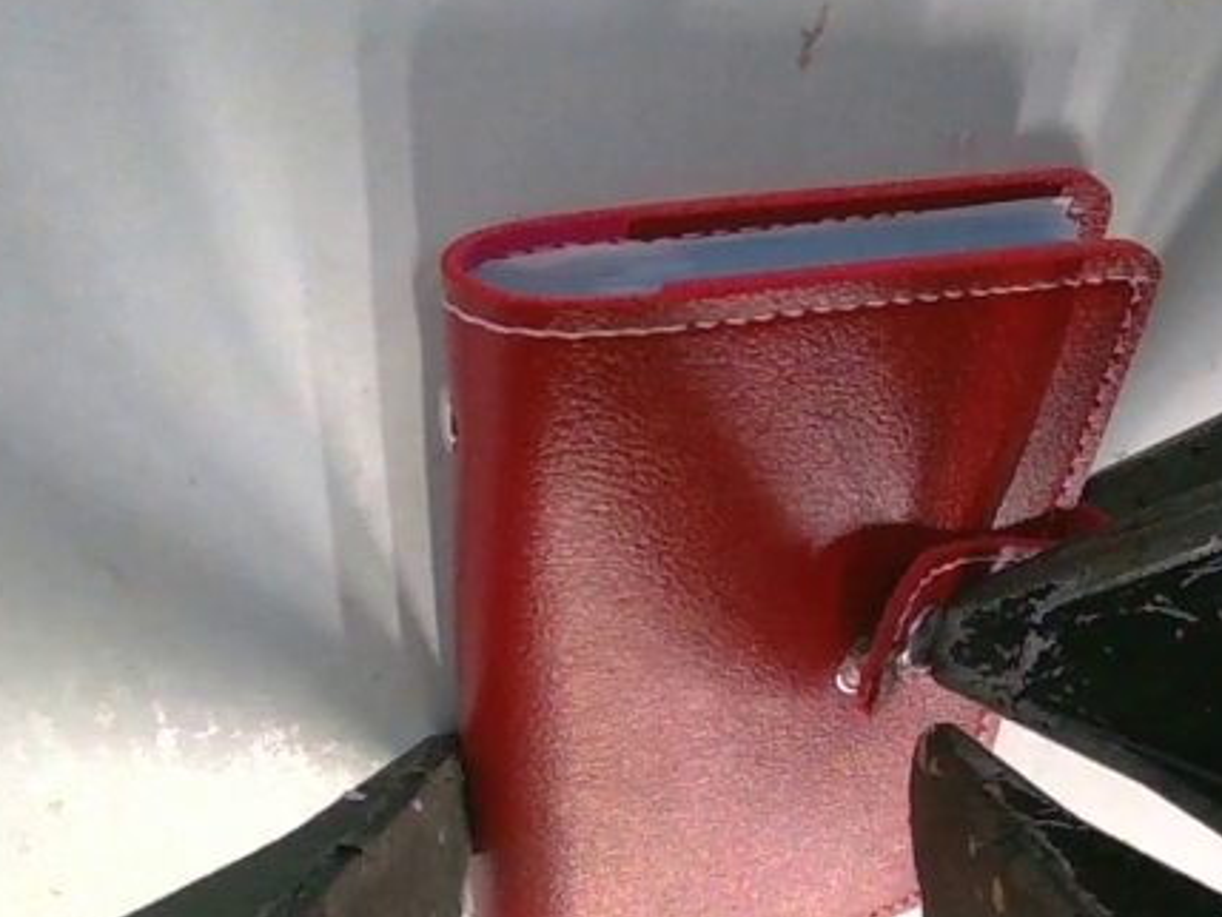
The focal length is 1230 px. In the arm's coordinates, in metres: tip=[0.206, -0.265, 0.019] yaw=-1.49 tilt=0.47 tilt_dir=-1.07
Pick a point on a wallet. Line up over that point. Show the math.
Wallet: pixel (781, 383)
Going straight down, the gripper lands at: (682, 756)
Error right in the image: about 0.009 m
Error up in the image: about 0.051 m
Image right, in the arm's axes = (cos(yaw), sin(yaw)) = (cos(-1.49), sin(-1.49)) = (0.081, -0.997)
Image up, in the arm's axes = (-sin(yaw), cos(yaw)) = (0.997, 0.081)
Move = error right * image right + error up * image up = 0.009 * (0.081, -0.997) + 0.051 * (0.997, 0.081) = (0.052, -0.005) m
Target = tip + move = (0.206, -0.265) + (0.052, -0.005) = (0.258, -0.270) m
Distance to move = sqrt(0.052^2 + (-0.005)^2) = 0.052 m
Lined up before the move (within 0.02 m)? 0.052 >= 0.02, so no
